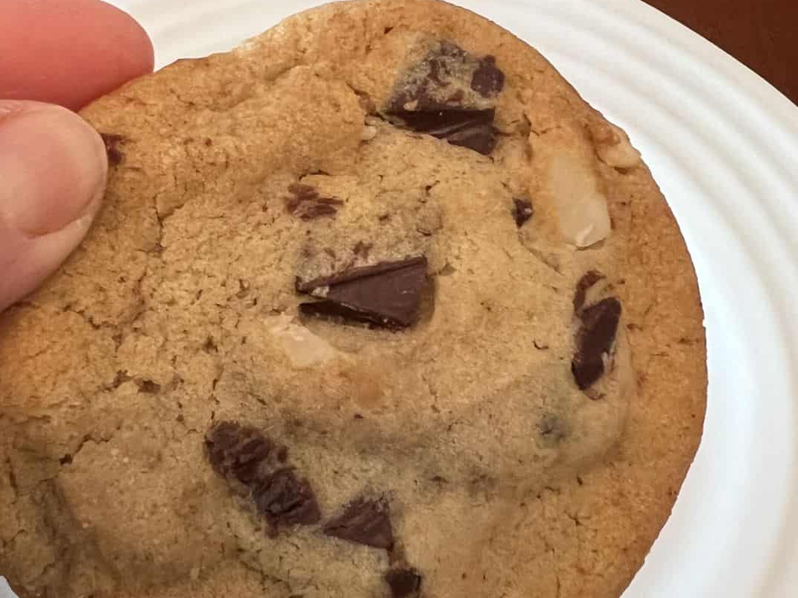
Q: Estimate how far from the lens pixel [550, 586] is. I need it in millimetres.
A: 162 mm.
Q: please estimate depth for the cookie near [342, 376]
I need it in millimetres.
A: 152 mm.
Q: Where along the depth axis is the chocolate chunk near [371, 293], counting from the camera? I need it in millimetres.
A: 155 mm.
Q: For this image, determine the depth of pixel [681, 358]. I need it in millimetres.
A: 169 mm.
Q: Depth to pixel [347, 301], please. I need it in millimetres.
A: 155 mm.
